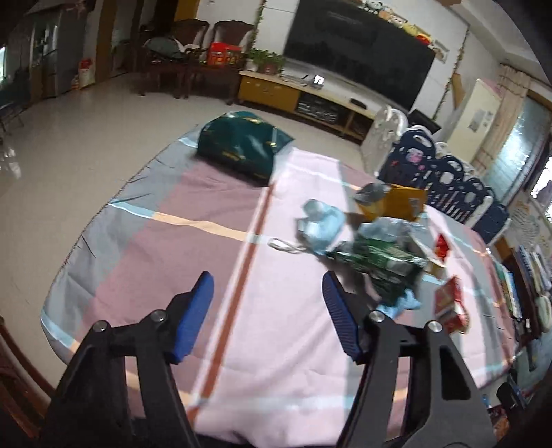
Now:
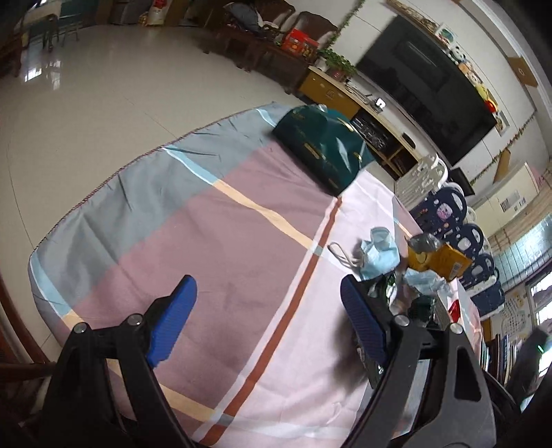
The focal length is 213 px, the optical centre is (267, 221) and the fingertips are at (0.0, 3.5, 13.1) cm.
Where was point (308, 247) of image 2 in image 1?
[243, 239]
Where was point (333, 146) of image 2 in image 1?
[246, 144]
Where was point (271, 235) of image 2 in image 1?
[206, 240]
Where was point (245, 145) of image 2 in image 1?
[172, 175]
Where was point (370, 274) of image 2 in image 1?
[321, 247]
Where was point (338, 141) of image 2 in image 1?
[250, 137]
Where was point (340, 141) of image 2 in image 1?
[252, 136]
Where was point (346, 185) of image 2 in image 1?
[270, 173]
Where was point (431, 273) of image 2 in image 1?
[383, 218]
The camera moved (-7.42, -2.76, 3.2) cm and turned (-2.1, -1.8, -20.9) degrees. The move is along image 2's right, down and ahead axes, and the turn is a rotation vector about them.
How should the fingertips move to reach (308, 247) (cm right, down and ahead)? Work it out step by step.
In image 1: (243, 239)
Lens distortion: small
Corrected for the turn = (243, 239) rotated by (2.1, 1.8, 20.9) degrees = (246, 223)
Shift in x = 246 - 308 = -62 px
Pixels from centre = 246 - 267 = -21 px
Depth = (focal length * move right - pixels from centre * move ahead) / shift = (213 * (-7.42) - (-21) * 3.2) / (-62) = (-1580.46 - (-67.2)) / (-62) = -1513.26 / (-62) = 24.4 cm
Right of the camera = (x - centre x) * depth / focal length = (308 - 267) * 24.4 / 213 = 4.7 cm
Down from the camera = (y - centre y) * depth / focal length = (247 - 221) * 24.4 / 213 = 3.0 cm
Offset = (right, down, depth) - fingertips = (4.7, 3.0, 24.4) - (0.0, 3.5, 13.1) = (4.7, -0.5, 11.3) cm
Would the fingertips close on that exact spot? no
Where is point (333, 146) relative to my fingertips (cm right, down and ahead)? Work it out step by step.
In image 1: (246, 144)
Lens distortion: too large to triangulate
Depth: about 29.9 cm
Right of the camera: about 10.1 cm
Down from the camera: about -11.5 cm
Offset = (right, down, depth) - fingertips = (10.1, -11.5, 29.9) - (0.0, 3.5, 13.1) = (10.1, -15.0, 16.8) cm
Would the fingertips close on that exact spot? no
